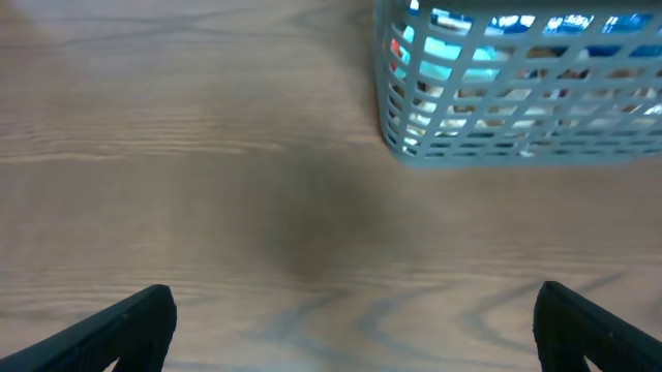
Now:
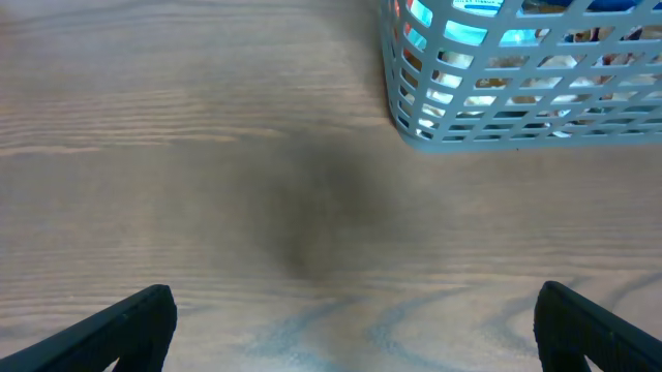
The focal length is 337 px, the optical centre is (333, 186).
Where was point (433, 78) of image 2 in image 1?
[415, 103]
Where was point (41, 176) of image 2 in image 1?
[70, 179]
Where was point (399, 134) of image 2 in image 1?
[389, 151]
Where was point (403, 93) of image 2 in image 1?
[391, 115]
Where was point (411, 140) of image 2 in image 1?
[398, 155]
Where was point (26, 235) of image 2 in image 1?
[55, 231]
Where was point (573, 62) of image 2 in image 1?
[527, 94]
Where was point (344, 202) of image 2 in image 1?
[339, 208]
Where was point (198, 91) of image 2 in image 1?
[212, 109]
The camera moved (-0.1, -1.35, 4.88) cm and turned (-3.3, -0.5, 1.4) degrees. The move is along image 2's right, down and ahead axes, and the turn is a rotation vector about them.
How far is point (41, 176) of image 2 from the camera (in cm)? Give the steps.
In image 1: (70, 179)
Lens distortion: small
Without the rotation = (70, 179) rotated by (3.3, 0.5, -1.4) degrees = (74, 166)
Disparity in x = 74 - 41 = 33 px
Pixels from centre = 74 - 333 = -259 px
Depth = (focal length × move right - pixels from centre × move ahead) / disparity = (337 × (-0.1) - (-259) × 4.88) / 33 = (-33.7 - (-1263.92)) / 33 = 1230.22 / 33 = 37.3 cm
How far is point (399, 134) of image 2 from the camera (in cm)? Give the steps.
In image 1: (389, 151)
Lens distortion: small
Without the rotation = (389, 151) rotated by (3.3, 0.5, -1.4) degrees = (391, 130)
Disparity in x = 391 - 399 = -8 px, too small to triangulate
Depth by eye ≈ 38.8 cm
